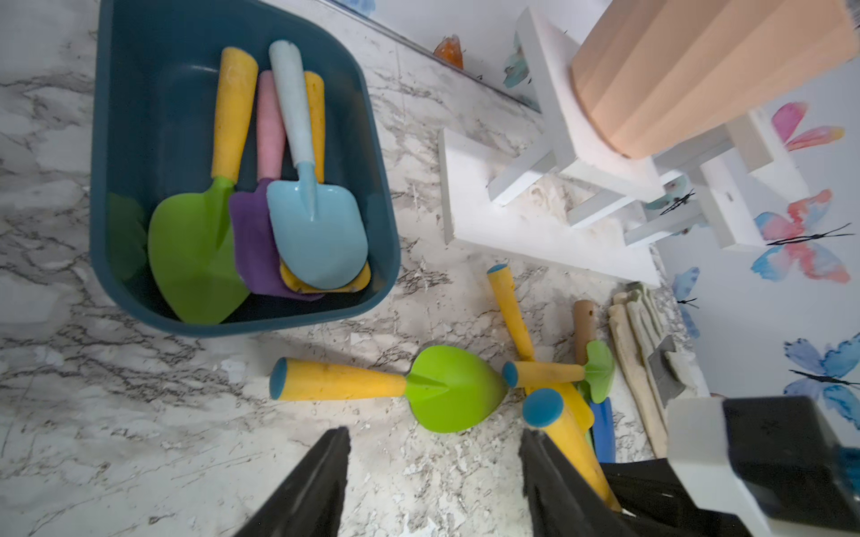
> Length of the yellow handle at [237, 77] (longest side)?
9.8 centimeters
> distance from camera to the pink handle at [270, 124]?
25.4 centimeters
